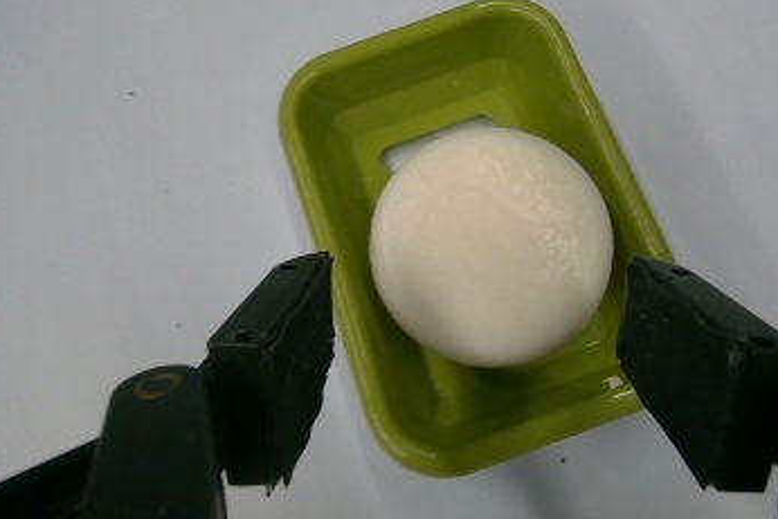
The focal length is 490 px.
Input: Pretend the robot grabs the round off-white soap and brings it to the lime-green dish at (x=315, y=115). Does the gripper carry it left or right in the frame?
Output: left
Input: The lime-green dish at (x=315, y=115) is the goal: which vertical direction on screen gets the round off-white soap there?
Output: up
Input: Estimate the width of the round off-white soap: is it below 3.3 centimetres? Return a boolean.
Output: false
